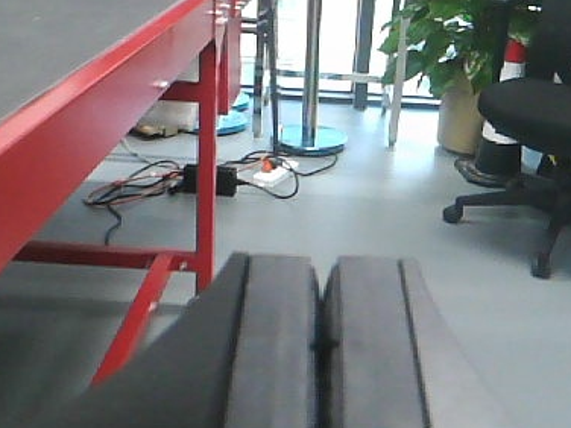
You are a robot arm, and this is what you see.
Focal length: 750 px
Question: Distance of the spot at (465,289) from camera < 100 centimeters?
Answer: no

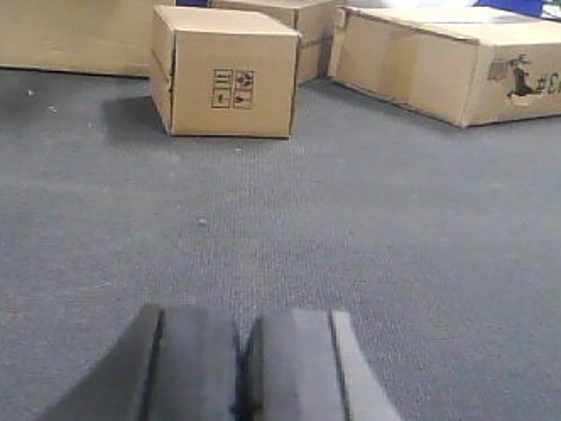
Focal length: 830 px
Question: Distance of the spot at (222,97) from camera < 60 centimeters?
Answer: no

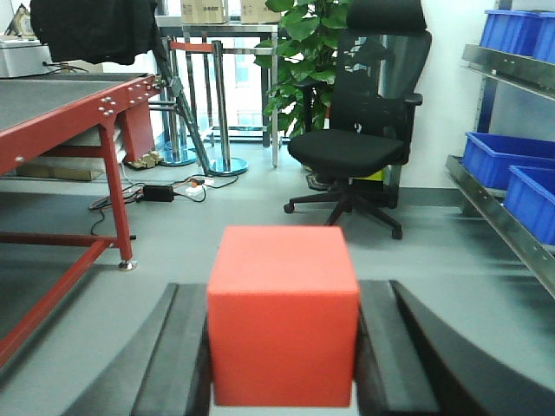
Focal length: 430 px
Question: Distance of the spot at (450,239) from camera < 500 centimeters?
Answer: yes

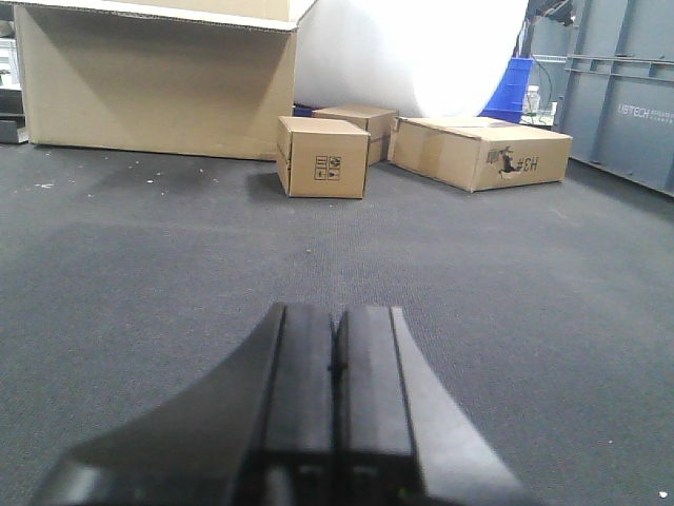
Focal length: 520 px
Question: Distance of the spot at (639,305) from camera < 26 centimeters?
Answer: no

